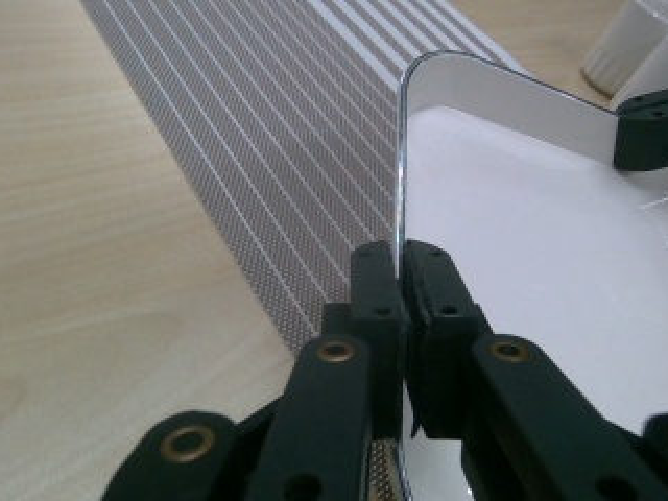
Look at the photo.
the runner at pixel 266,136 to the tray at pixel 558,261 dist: 153 millimetres
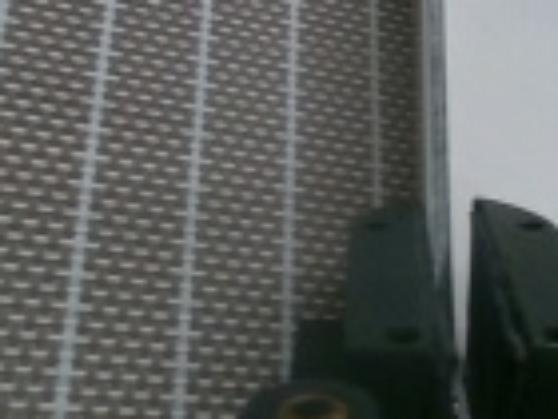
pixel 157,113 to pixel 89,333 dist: 30 millimetres
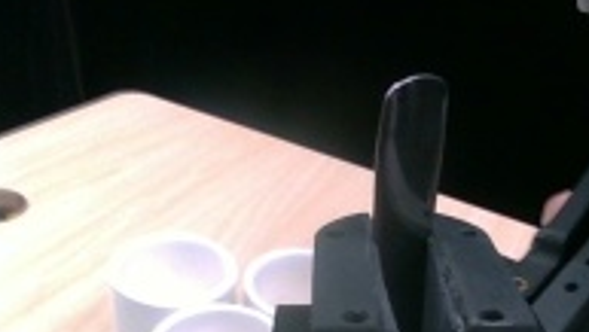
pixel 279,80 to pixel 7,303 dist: 944 millimetres
